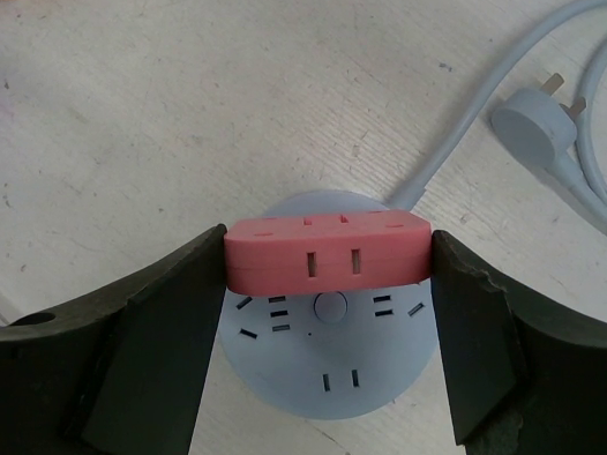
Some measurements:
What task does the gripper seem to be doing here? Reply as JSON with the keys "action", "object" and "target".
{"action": "plug in", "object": "pink plug or adapter", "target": "round power strip"}

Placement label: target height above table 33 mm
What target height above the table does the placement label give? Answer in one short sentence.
The label gives a target height of 33 mm above the table.

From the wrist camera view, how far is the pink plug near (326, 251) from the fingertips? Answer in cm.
2.1 centimetres.

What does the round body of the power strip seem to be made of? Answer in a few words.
Smooth hard plastic

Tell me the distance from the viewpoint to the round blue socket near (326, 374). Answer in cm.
19.8 centimetres.

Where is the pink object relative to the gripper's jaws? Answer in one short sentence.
The pink object is between the two black jaws of the gripper.

